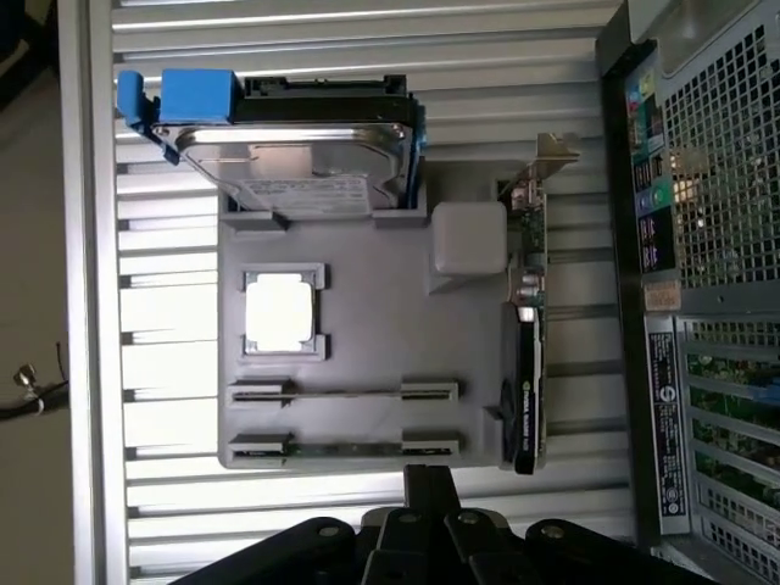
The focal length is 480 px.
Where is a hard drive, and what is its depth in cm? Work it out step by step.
Position in the image: (296, 149)
Edge pixels: (154, 141), (419, 150)
Size in the image = √((419 - 154)² + (150 - 141)²) = 265 px
Real size ≈ 11.0 cm
Distance from the camera = focal length · real size / size in the image = 480 · 11.0 / 265 = 19.9 cm
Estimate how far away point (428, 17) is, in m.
0.344
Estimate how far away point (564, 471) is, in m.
0.328
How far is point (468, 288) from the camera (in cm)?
32.5
